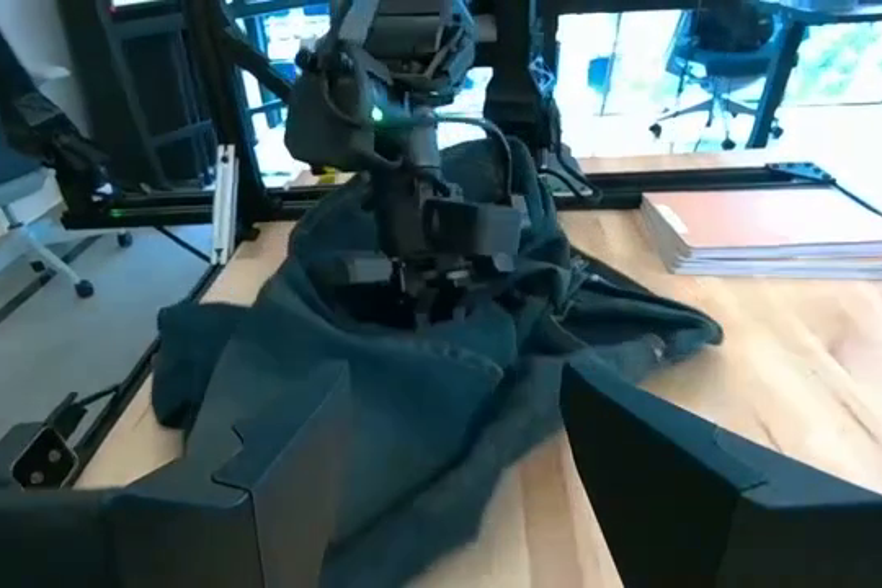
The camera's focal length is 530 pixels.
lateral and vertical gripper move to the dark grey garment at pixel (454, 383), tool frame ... 12 millimeters to the right, 99 millimeters down.
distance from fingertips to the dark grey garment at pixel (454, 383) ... 203 millimeters.
